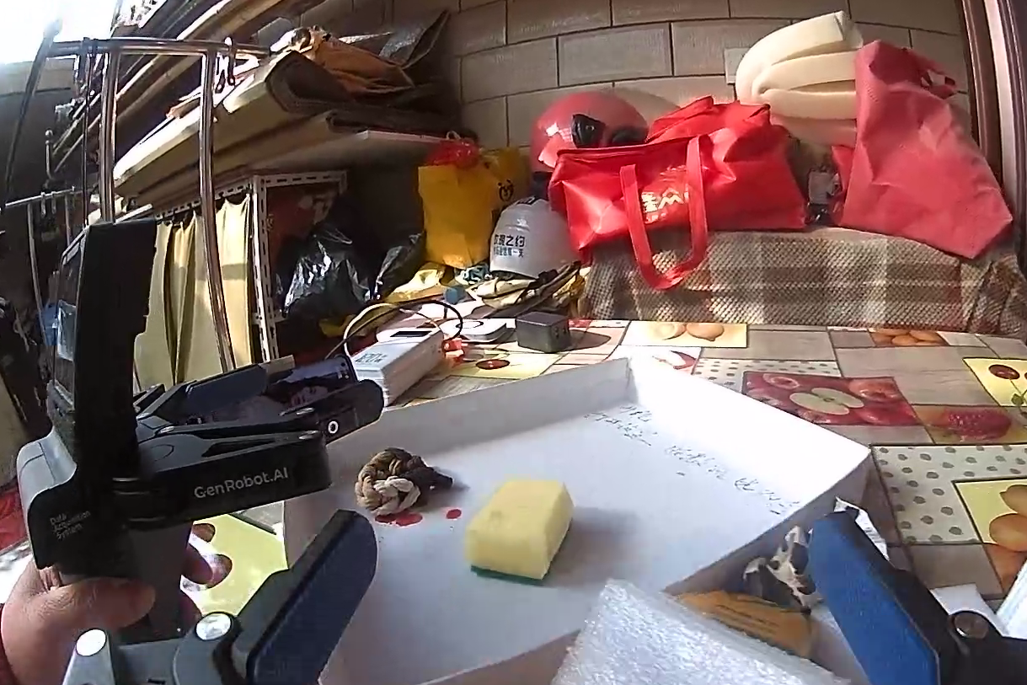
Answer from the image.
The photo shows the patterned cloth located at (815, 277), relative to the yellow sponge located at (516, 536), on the right.
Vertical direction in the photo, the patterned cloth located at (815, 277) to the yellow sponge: down.
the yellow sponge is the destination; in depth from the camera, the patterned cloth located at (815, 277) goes closer
